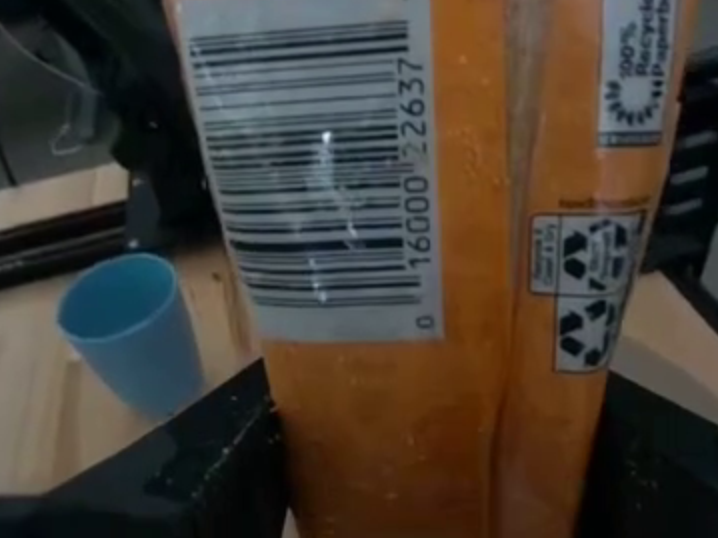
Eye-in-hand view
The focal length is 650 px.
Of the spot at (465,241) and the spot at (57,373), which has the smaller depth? The spot at (465,241).
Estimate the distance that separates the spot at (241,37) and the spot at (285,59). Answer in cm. 0.5cm.
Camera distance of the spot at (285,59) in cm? 6.2cm.
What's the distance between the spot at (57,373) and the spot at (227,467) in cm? 50.7cm.
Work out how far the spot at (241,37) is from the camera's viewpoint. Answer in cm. 6.1cm.
